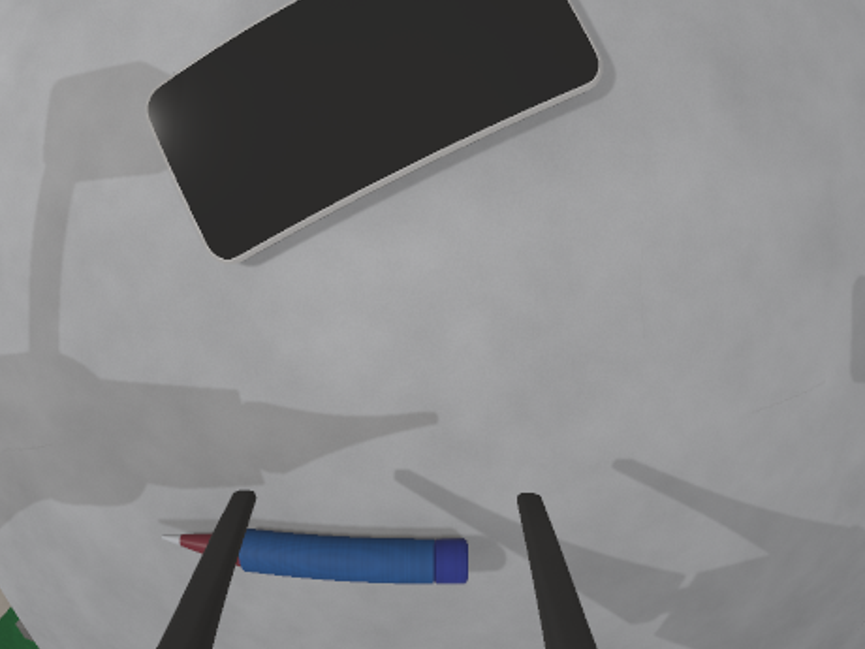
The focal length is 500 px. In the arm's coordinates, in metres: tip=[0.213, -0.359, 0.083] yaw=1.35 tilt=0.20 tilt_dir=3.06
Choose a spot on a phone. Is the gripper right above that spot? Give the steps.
Phone: at (369, 81)
Spot straight below the gripper: (395, 429)
Offset right in the picture ≈ -0.006 m
Offset up in the picture ≈ 0.118 m
Picture right, in the arm's axes = (cos(yaw), sin(yaw)) = (cos(1.35), sin(1.35)) = (0.219, 0.976)
Picture up, in the arm's axes = (-sin(yaw), cos(yaw)) = (-0.976, 0.219)
Move = offset right × picture right + offset up × picture up = -0.006 × (0.219, 0.976) + 0.118 × (-0.976, 0.219) = (-0.116, 0.020) m
Target = tip + move = (0.213, -0.359) + (-0.116, 0.020) = (0.097, -0.339) m
Distance to move = √((-0.116)² + 0.020²) = 0.118 m
Lined up (within 0.02 m)? 0.118 ≥ 0.02, so no
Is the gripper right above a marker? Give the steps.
Marker: at (346, 557)
Spot straight below the gripper: (395, 429)
Offset right in the picture ≈ -0.019 m
Offset up in the picture ≈ -0.049 m
Picture right, in the arm's axes = (cos(yaw), sin(yaw)) = (cos(1.35), sin(1.35)) = (0.219, 0.976)
Picture up, in the arm's axes = (-sin(yaw), cos(yaw)) = (-0.976, 0.219)
Move = offset right × picture right + offset up × picture up = -0.019 × (0.219, 0.976) + (-0.049) × (-0.976, 0.219) = (0.044, -0.029) m
Target = tip + move = (0.213, -0.359) + (0.044, -0.029) = (0.257, -0.388) m
Distance to move = √(0.044² + (-0.029)²) = 0.053 m
Lined up (within 0.02 m)? 0.053 ≥ 0.02, so no
